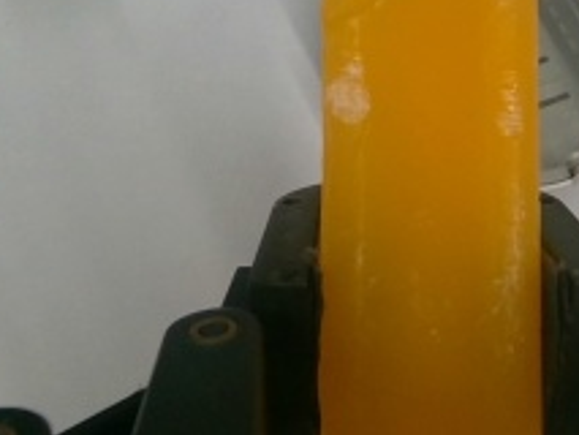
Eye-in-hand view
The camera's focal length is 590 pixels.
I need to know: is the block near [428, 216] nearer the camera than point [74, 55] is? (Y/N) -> Y.
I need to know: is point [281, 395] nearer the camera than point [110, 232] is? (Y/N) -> Y.
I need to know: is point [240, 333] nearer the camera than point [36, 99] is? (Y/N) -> Y.
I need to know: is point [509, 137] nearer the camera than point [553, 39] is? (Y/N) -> Y.
